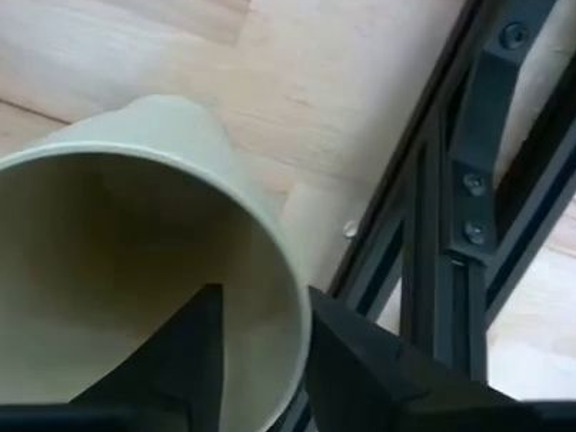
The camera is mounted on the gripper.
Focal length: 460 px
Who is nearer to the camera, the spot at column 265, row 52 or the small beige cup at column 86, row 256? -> the small beige cup at column 86, row 256
